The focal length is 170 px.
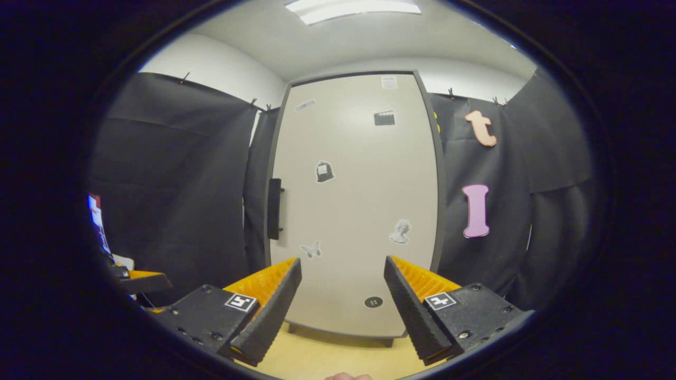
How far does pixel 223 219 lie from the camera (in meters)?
0.77

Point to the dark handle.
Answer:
(273, 208)

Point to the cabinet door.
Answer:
[354, 211]

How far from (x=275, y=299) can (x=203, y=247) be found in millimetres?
937

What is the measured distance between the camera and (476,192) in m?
0.65

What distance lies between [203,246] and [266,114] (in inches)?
42.39

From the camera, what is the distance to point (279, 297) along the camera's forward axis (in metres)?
0.08

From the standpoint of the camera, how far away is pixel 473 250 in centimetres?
61.7

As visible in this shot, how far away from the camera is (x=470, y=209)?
25.65 inches

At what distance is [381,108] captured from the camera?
32.5 centimetres

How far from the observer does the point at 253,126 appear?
3.255 feet

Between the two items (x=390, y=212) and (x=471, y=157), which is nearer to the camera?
(x=390, y=212)

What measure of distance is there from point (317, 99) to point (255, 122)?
0.86m

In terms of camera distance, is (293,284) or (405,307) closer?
(405,307)

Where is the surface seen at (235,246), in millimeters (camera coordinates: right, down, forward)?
(-618, 358, 829)

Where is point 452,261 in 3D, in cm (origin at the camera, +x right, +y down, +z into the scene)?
(57.6, 39.0, 65.7)

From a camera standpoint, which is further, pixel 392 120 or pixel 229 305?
pixel 392 120

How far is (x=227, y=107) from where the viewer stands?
30.06 inches

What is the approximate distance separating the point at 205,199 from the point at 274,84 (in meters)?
1.76
